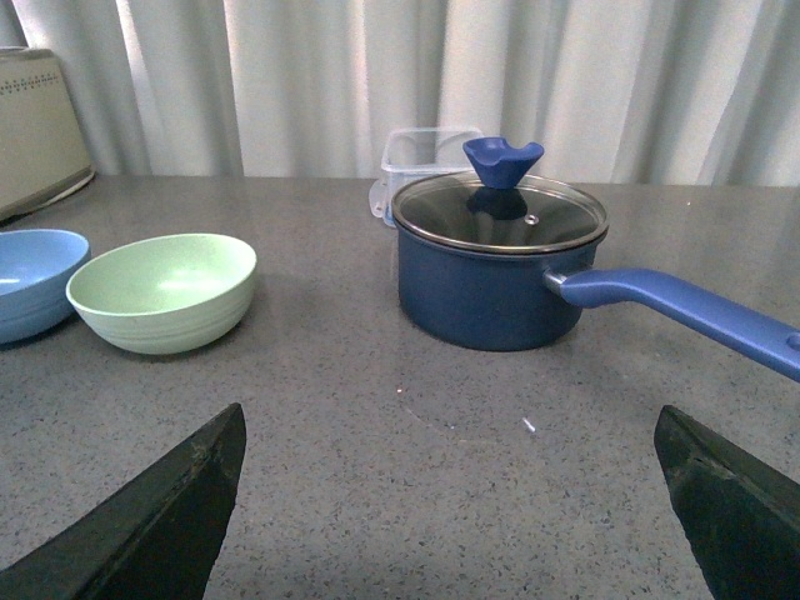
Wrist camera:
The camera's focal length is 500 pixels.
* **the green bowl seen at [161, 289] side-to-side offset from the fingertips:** 21.9 centimeters left.
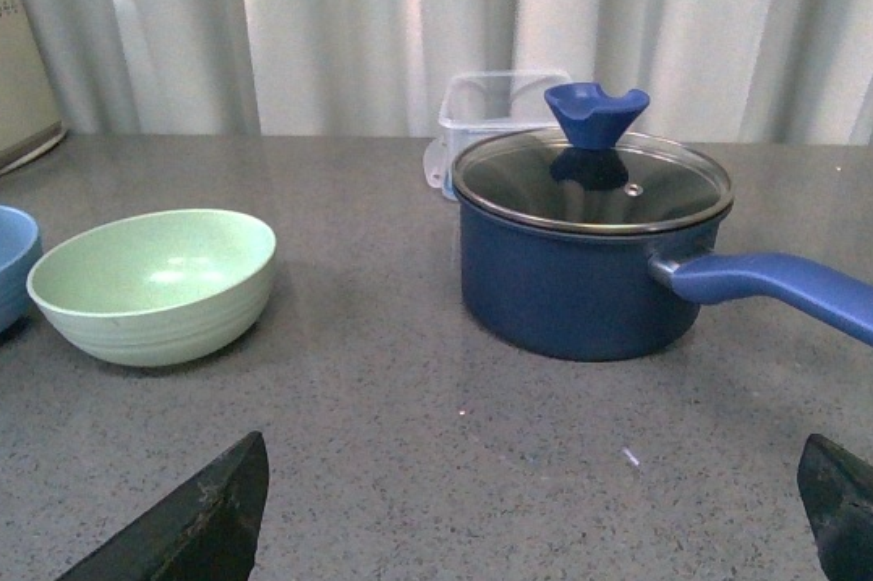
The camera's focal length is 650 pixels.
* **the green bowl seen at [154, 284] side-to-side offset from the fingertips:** 22.1 centimeters left.
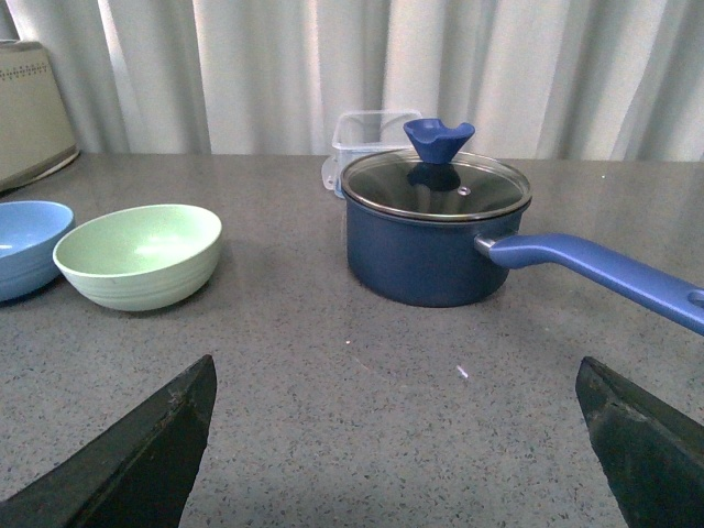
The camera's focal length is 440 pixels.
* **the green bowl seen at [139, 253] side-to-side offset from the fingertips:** 22.2 centimeters left.
